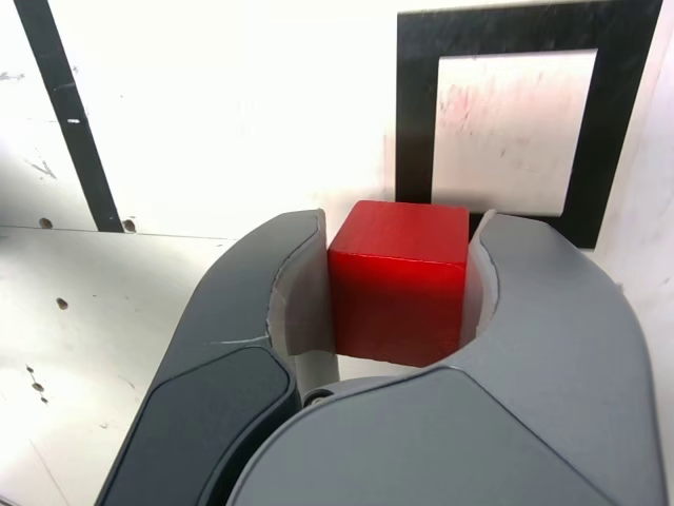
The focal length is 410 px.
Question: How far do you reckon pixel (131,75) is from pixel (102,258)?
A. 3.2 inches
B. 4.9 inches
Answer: B

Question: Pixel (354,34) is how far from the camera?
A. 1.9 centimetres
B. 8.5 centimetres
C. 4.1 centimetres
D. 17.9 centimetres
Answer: D

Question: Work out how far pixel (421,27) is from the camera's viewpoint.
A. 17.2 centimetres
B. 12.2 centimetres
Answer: A

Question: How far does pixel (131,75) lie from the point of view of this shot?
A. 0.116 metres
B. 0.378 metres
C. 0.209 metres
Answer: C

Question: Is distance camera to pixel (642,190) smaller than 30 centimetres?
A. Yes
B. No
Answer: A

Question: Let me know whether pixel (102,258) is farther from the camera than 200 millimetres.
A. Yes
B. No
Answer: A

